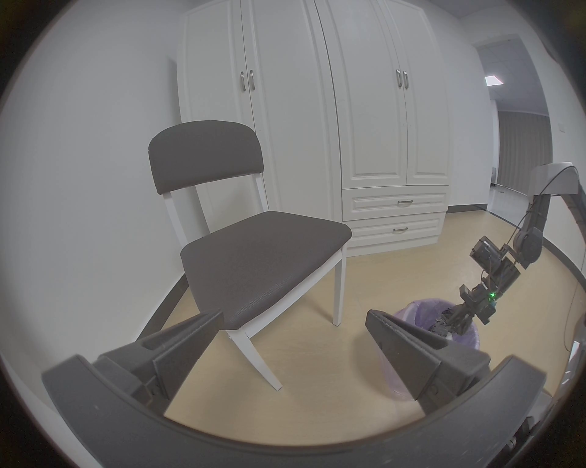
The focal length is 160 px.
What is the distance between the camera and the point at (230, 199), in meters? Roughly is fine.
I'd estimate 0.82 m.
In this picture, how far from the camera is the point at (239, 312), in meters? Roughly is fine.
The camera is 0.20 m from the point at (239, 312).
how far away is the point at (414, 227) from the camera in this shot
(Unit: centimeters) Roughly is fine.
Close to 88 cm.
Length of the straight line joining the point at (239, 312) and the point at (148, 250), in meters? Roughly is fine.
That's roughly 0.77 m.
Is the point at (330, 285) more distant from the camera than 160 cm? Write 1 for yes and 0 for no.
0
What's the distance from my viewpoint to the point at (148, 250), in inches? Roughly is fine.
It's 24 in away.
